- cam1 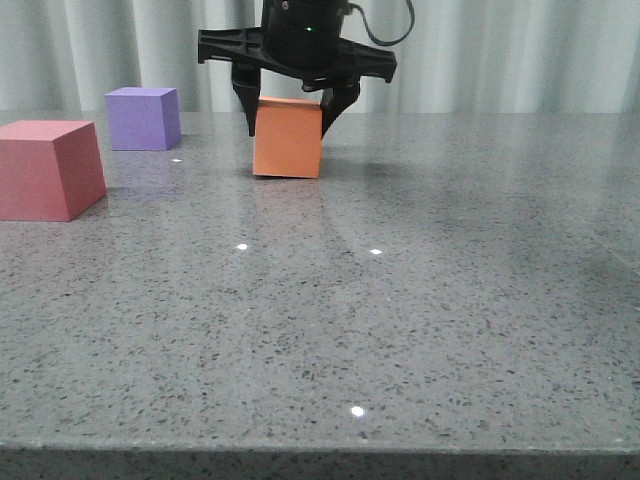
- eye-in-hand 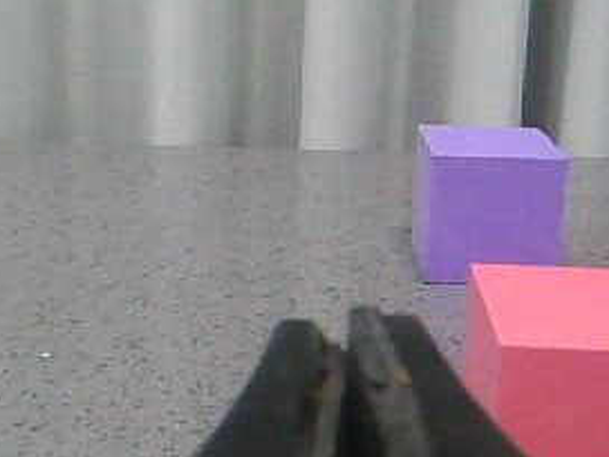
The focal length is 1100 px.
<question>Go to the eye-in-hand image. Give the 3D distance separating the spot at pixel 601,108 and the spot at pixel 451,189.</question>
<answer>286 millimeters.</answer>
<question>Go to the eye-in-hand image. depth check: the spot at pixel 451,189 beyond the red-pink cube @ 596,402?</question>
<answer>Yes.</answer>
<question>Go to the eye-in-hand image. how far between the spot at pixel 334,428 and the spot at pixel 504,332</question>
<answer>192 millimeters.</answer>
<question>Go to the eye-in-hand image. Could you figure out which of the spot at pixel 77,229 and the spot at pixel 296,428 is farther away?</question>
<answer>The spot at pixel 77,229.</answer>
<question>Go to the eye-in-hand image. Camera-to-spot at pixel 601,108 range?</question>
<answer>717 millimeters.</answer>
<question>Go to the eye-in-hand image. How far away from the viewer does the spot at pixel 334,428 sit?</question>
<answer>105 millimeters.</answer>
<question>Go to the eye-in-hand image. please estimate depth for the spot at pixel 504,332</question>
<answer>291 millimeters.</answer>
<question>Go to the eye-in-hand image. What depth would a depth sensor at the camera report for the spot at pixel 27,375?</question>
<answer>393 millimeters.</answer>
